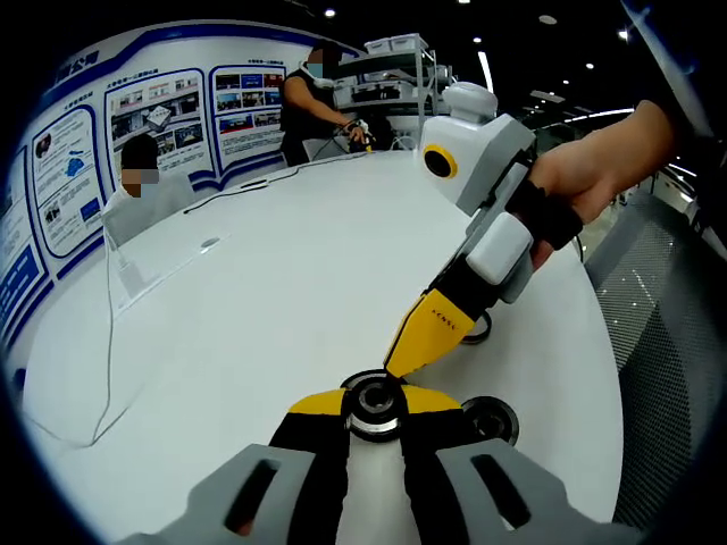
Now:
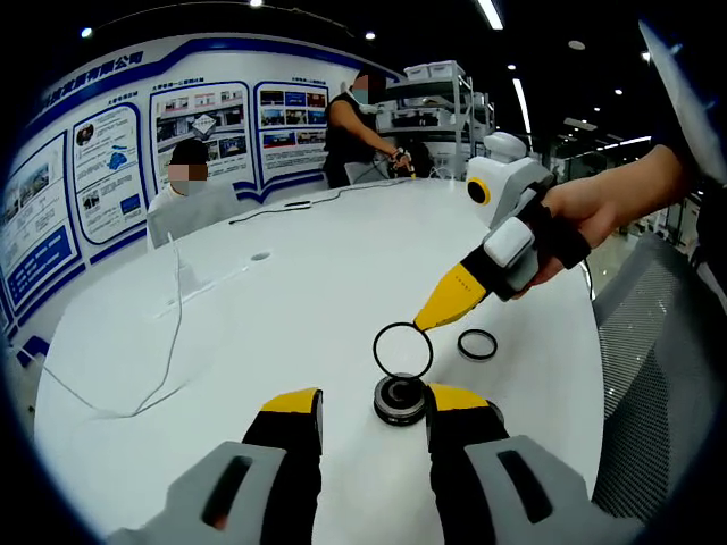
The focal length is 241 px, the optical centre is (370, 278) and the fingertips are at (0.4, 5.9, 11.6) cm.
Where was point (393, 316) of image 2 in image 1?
[358, 306]
